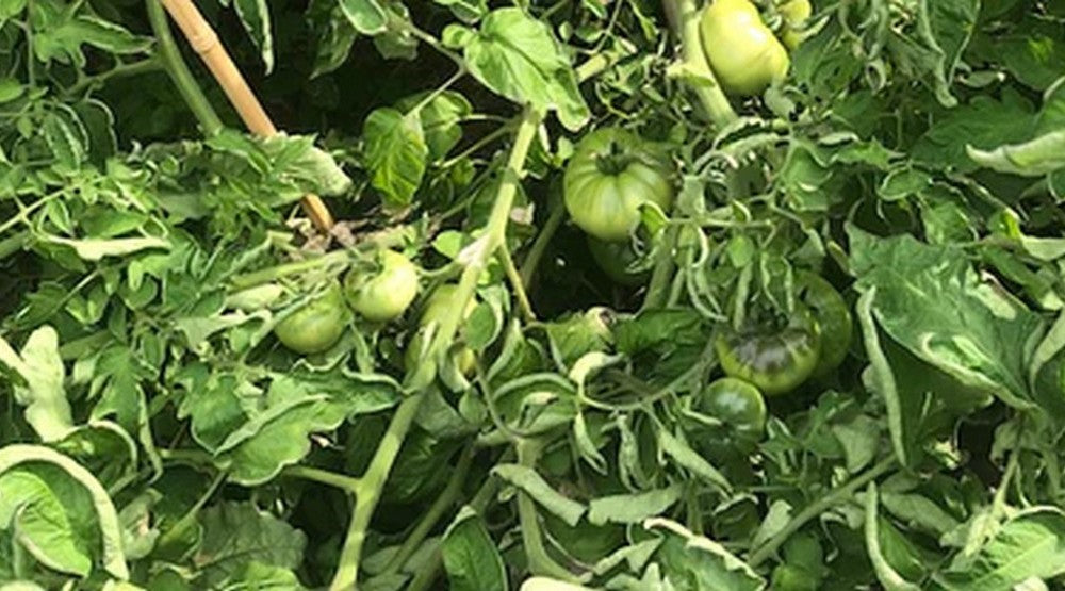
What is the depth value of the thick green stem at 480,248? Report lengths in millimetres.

~1659 millimetres

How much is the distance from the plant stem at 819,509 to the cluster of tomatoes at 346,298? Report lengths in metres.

~0.368 metres

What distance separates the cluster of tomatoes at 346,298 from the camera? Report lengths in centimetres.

~165.2 centimetres

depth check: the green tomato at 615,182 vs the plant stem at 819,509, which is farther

the green tomato

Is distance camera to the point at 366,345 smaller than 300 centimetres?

yes

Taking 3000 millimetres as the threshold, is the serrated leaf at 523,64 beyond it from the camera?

no

